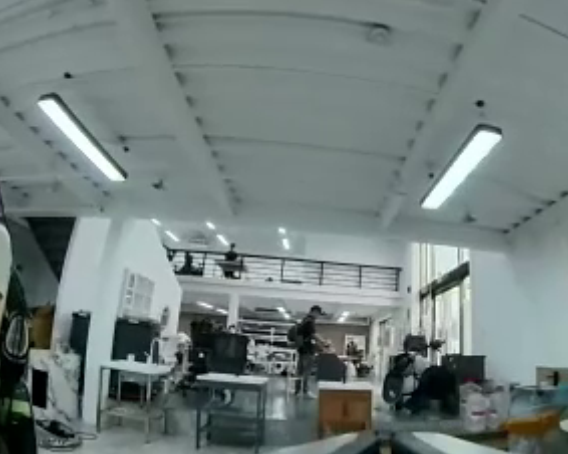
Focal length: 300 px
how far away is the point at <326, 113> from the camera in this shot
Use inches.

Approx. 94.3 inches.

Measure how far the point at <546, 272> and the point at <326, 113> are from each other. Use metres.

Approx. 3.163 metres.

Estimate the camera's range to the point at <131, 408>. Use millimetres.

Approx. 3281 millimetres.

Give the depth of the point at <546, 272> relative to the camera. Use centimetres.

Approx. 271.1 centimetres.

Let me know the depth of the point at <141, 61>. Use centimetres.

Approx. 191.1 centimetres.

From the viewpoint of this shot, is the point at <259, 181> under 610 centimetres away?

Yes.

